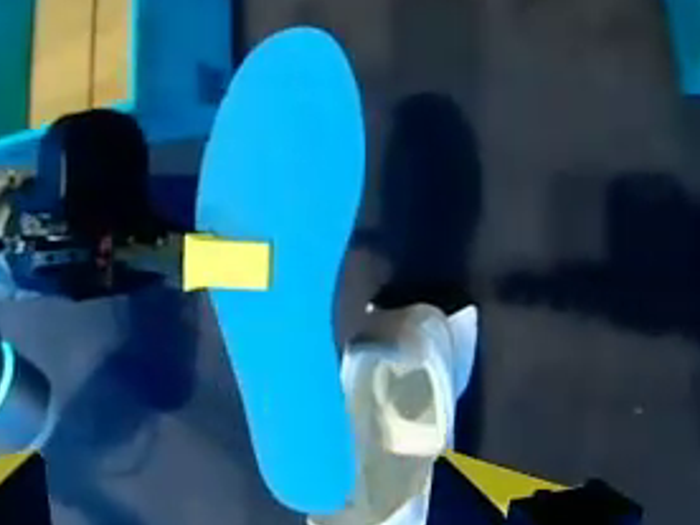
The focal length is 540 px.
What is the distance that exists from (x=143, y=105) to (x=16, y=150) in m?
0.24

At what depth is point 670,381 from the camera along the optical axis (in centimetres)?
36.9

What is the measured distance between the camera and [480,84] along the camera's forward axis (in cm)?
41.4

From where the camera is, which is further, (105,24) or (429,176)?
(105,24)

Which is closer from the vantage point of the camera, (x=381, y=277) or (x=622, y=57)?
(x=622, y=57)

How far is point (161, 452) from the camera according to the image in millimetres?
588

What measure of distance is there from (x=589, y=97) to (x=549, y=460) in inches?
11.52

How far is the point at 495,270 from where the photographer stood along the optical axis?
42.3cm

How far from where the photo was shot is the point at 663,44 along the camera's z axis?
1.145ft

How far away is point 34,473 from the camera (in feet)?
0.29

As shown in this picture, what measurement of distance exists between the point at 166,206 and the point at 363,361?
0.970 feet

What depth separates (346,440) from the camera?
260mm

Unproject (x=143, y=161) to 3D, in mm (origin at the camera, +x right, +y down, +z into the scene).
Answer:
(-127, -64, 312)

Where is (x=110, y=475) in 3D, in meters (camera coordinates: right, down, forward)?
(-0.316, 0.295, 0.634)

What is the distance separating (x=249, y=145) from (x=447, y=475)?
19.2 cm

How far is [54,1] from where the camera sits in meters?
0.60

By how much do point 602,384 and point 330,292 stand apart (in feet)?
0.91

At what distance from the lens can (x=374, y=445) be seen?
0.43 metres

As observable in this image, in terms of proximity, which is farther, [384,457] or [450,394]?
[384,457]

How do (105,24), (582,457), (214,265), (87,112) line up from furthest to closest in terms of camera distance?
(105,24), (582,457), (87,112), (214,265)

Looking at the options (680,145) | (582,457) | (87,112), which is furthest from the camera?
(582,457)

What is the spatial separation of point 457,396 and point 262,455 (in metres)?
0.21

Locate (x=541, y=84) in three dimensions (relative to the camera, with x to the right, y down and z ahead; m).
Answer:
(0.158, -0.139, 0.394)
